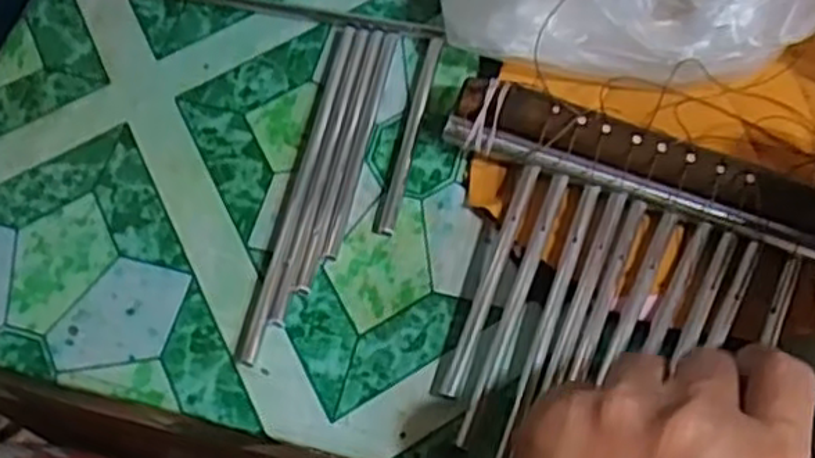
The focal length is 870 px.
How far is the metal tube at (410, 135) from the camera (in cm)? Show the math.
Endpoints: (436, 36), (383, 235)
Physical span ≈ 8.7 cm
Span in pixels = √((436 - 383)² + (235 - 36)²) = 206 px
Depth = focal length × physical span / span in pixels = 870 × 8.7 / 206 = 36.7 cm
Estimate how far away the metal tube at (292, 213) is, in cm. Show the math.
Endpoints: (352, 27), (243, 363)
Physical span ≈ 14.5 cm
Span in pixels = √((352 - 243)² + (363 - 27)²) = 353 px
Depth = focal length × physical span / span in pixels = 870 × 14.5 / 353 = 35.7 cm
